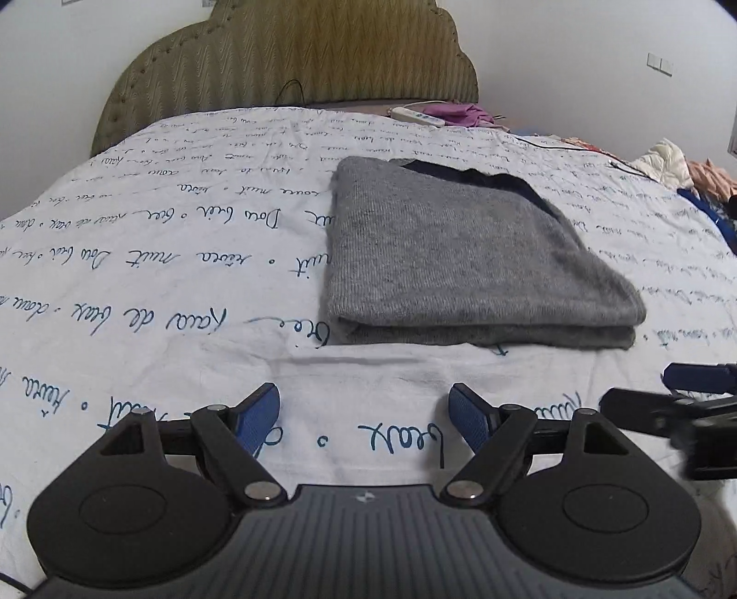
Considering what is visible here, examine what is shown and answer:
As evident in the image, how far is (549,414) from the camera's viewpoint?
0.15 m

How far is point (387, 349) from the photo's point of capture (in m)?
0.17

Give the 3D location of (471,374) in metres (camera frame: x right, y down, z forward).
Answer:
(0.054, 0.034, 0.168)

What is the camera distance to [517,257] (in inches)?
8.37

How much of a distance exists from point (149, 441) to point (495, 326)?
0.546 feet

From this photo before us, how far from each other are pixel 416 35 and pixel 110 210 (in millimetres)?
1536

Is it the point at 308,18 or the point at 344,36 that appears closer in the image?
the point at 308,18

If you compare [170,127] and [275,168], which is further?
[170,127]

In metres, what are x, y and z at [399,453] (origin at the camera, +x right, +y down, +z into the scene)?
(0.014, 0.061, 0.134)

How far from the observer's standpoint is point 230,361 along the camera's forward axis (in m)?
0.16

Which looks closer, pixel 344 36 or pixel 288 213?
pixel 288 213

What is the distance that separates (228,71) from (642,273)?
108.4 cm

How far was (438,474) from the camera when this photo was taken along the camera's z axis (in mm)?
127

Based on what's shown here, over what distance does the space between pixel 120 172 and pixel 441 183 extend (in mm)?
415

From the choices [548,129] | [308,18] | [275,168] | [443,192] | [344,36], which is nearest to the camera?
[443,192]

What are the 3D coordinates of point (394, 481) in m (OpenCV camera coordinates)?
(0.012, 0.069, 0.124)

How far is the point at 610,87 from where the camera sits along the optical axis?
1242 mm

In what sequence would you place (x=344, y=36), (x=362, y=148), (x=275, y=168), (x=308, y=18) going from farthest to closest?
(x=344, y=36) → (x=308, y=18) → (x=362, y=148) → (x=275, y=168)

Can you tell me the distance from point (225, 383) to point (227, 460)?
0.09m

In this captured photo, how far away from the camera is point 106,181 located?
332mm

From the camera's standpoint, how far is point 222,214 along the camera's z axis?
27.4 cm

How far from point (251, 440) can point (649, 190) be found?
803mm

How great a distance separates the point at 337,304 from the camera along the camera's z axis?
168mm
